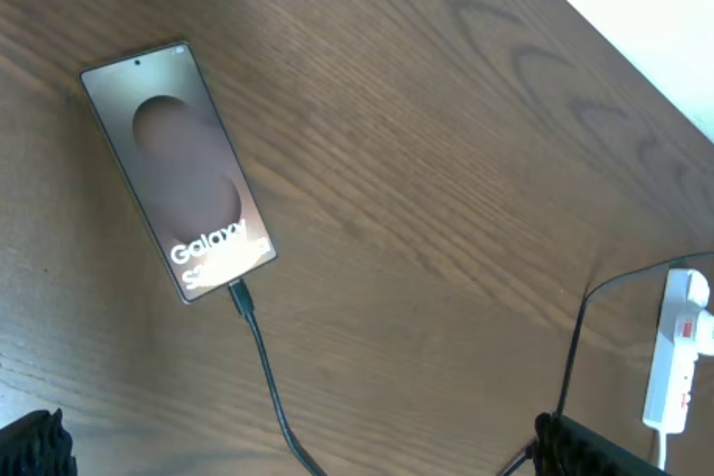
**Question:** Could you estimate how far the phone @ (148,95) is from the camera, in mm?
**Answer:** Roughly 331 mm from the viewpoint.

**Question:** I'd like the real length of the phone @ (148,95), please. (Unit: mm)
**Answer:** Roughly 161 mm at its longest.

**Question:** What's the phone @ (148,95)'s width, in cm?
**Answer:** I'd put it at 7.6 cm.

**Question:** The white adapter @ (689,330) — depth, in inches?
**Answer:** Around 24.2 in.

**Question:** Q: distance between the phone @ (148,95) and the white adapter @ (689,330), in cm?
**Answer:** Estimated: 66.4 cm.

